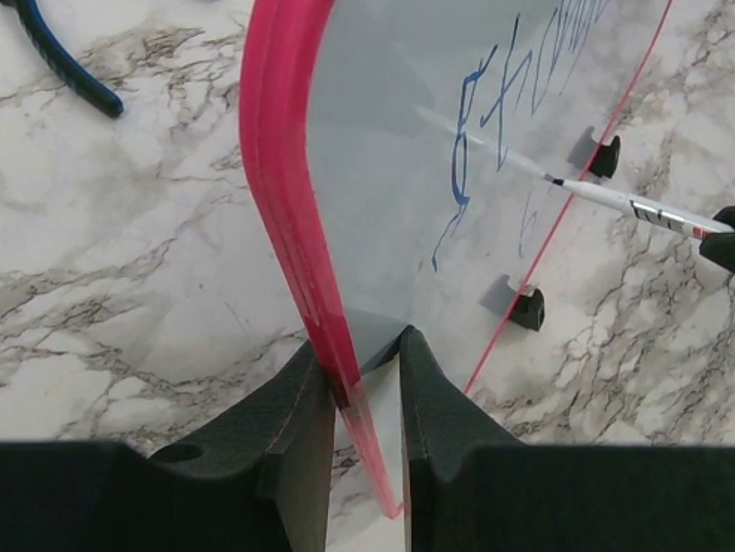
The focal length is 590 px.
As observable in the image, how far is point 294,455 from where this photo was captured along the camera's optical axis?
2.89 inches

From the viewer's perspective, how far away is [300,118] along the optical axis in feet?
0.212

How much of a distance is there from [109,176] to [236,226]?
0.076 metres

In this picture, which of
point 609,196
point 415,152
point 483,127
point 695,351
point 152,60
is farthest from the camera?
point 695,351

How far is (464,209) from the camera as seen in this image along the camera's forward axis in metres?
0.146

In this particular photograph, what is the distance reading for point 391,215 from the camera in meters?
0.105

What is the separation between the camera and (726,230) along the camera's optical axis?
0.249 meters

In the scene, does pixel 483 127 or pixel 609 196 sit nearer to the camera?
pixel 483 127

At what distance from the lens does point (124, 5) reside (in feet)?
1.241

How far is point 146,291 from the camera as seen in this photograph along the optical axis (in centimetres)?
32.5

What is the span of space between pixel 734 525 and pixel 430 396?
7.0cm

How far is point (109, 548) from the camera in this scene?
0.032 meters

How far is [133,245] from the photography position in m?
0.331

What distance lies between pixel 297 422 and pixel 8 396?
0.878 feet

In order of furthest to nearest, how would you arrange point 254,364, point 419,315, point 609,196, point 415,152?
point 254,364 > point 609,196 > point 419,315 > point 415,152

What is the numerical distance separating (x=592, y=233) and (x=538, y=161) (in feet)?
0.739

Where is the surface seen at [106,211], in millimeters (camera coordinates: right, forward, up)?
(-146, 333, 36)

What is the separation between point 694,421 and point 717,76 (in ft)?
1.022

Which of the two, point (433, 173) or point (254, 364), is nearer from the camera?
point (433, 173)

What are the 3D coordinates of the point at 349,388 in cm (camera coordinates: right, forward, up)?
(-0.4, 12.7, -2.4)

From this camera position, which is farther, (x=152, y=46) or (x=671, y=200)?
(x=671, y=200)

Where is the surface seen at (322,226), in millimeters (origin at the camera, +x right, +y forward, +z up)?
(-6, 82, 7)

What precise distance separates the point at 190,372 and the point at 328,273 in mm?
250
